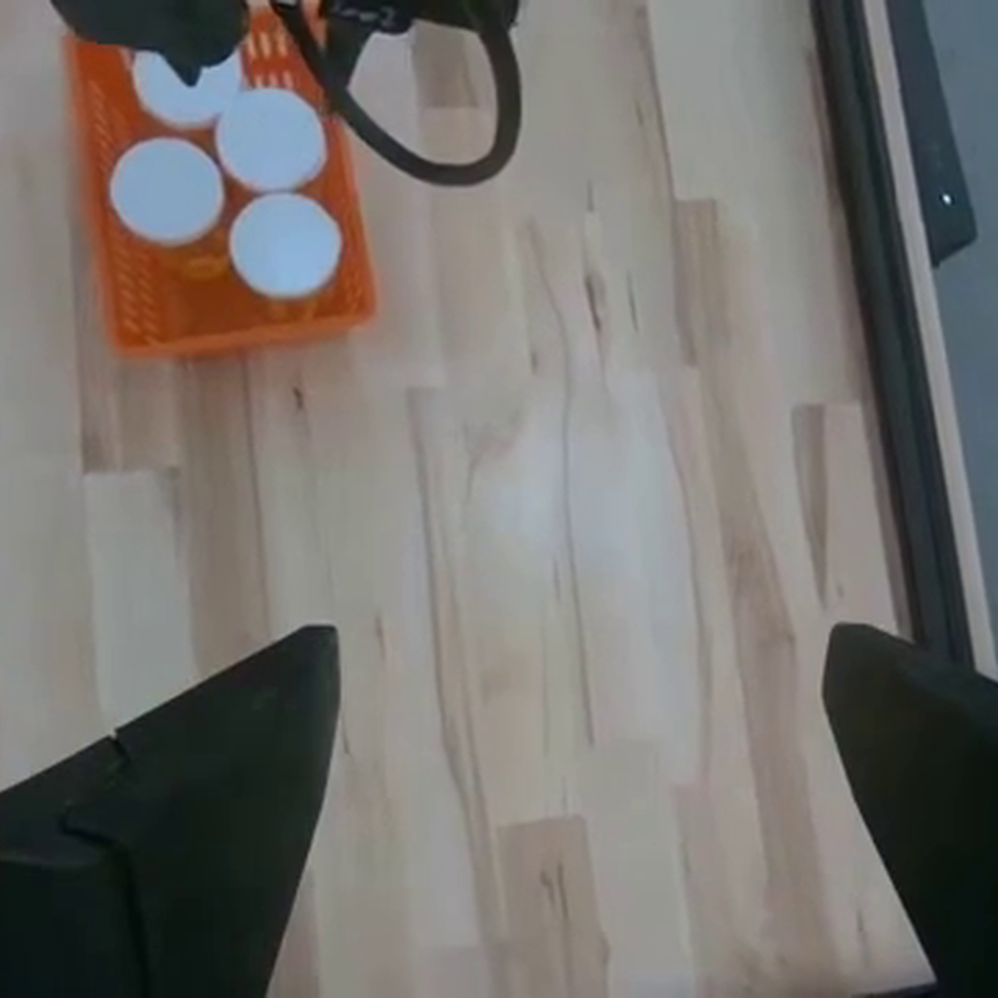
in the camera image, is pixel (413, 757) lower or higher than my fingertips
lower

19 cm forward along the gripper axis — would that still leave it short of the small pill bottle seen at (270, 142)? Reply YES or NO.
YES

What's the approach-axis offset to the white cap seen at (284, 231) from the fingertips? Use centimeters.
29.8 cm

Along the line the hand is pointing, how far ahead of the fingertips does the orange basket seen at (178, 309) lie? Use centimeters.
34.5 cm

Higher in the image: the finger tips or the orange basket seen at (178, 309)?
the orange basket seen at (178, 309)

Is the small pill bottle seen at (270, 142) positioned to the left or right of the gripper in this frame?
left

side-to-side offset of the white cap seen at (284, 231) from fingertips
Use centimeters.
left: 10.1 cm

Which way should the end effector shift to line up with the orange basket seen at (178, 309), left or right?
left

